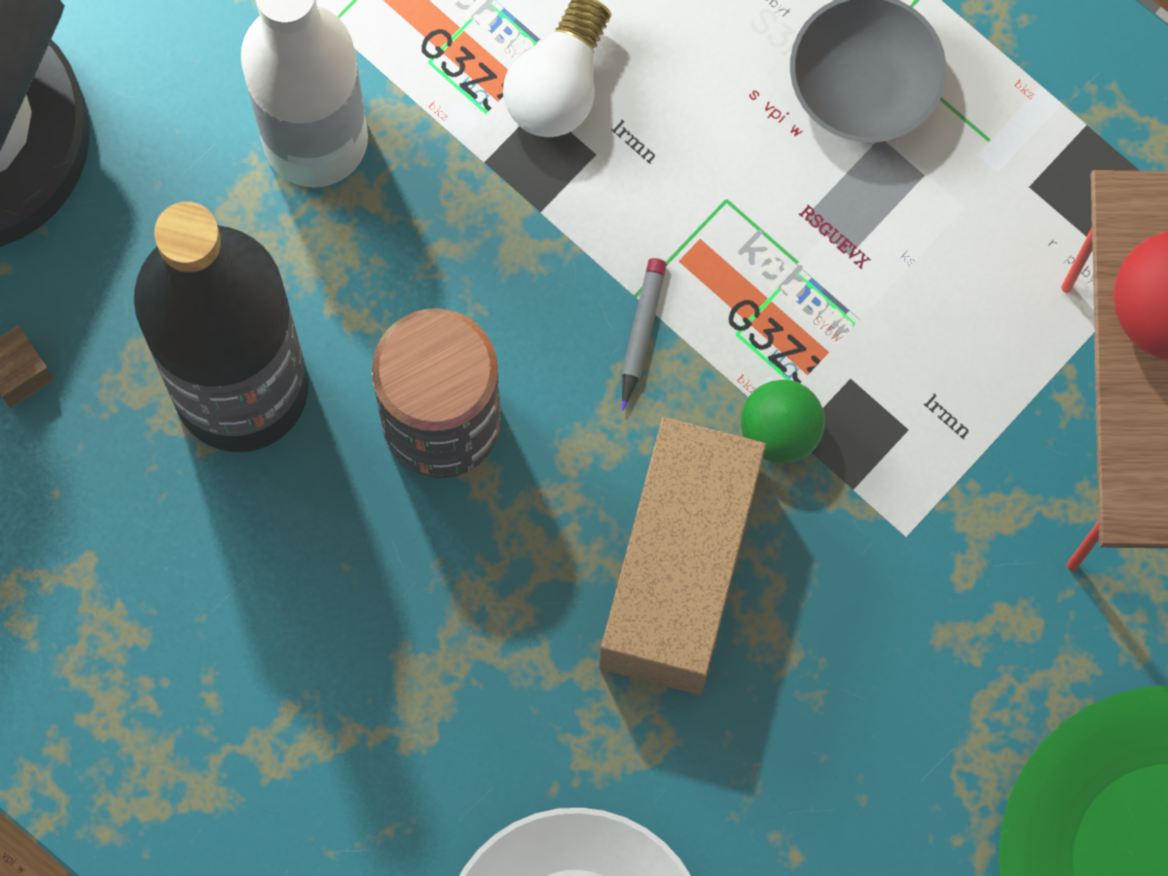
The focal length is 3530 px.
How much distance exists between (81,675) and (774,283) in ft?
1.45

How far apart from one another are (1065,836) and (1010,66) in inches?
17.35

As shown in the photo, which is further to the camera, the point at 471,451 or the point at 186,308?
the point at 471,451

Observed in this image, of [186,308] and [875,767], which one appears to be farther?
[875,767]

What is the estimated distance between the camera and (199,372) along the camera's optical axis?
1783 mm

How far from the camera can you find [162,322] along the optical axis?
175.9cm

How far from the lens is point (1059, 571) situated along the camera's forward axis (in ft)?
6.38

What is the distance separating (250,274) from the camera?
5.752ft

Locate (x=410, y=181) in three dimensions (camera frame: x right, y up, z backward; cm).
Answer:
(-9.8, 14.5, -199.4)

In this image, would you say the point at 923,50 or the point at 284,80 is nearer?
the point at 284,80

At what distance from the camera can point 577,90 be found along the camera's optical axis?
196.0 cm

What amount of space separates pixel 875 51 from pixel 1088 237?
19.9 centimetres

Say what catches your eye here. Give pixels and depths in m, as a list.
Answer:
- cube (19, 368): 1.937 m

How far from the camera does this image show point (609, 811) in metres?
1.91

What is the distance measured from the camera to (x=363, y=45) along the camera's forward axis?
201.2cm

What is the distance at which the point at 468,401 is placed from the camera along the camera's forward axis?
183.9cm

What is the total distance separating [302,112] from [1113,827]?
0.58 meters

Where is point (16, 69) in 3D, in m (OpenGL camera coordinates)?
(-0.299, 0.194, -1.856)
